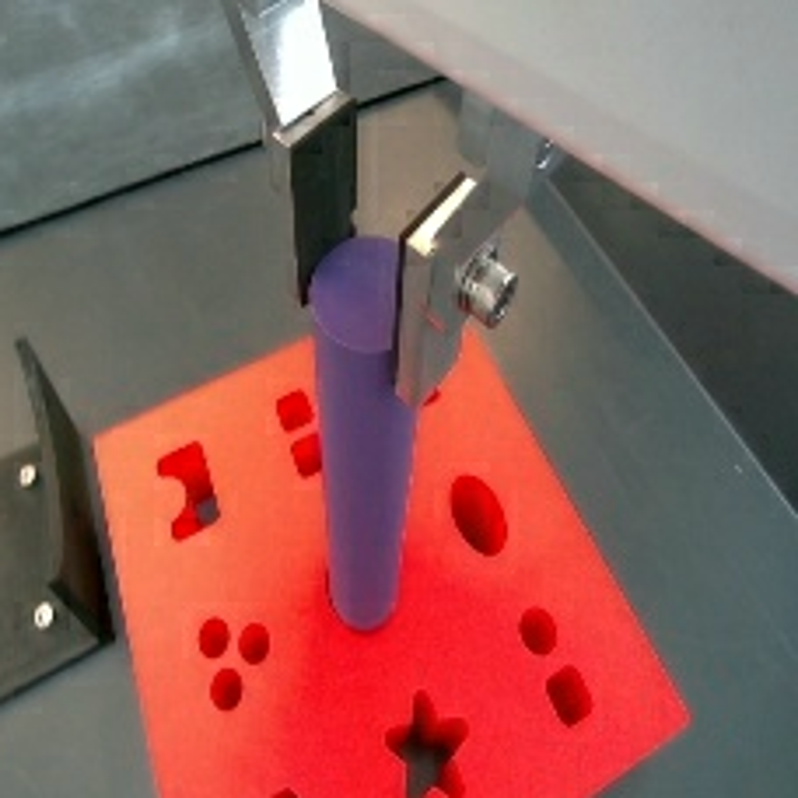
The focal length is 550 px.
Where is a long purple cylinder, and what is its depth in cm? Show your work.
Location: (365, 428)
Endpoints: (323, 436), (414, 430)
Size in the image = sqrt((414 - 323)^2 + (436 - 430)^2) = 91 px
Physical size ≈ 2.8 cm
Depth = focal length * physical size / size in the image = 550 * 2.8 / 91 = 16.9 cm
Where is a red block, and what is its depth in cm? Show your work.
Location: (509, 652)
Endpoints: (133, 662), (606, 567)
Size in the image = sqrt((606 - 133)^2 + (662 - 567)^2) = 482 px
Physical size ≈ 23.7 cm
Depth = focal length * physical size / size in the image = 550 * 23.7 / 482 = 27.0 cm
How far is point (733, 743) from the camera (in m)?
0.289
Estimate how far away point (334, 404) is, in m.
0.159
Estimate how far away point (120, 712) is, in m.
0.296
